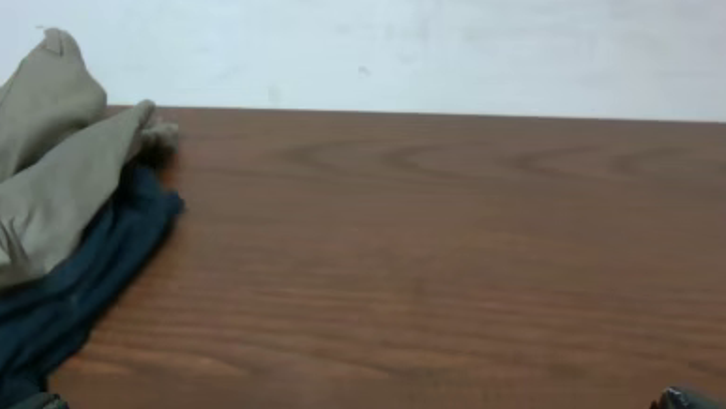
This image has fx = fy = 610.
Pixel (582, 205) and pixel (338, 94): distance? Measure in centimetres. about 25.8 centimetres
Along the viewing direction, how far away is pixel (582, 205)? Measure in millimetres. about 479 millimetres
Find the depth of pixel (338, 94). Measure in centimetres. about 60.4 centimetres
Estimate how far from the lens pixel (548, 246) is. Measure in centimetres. about 42.8 centimetres
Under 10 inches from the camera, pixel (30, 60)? no
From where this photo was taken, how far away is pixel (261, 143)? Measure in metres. about 0.545 metres
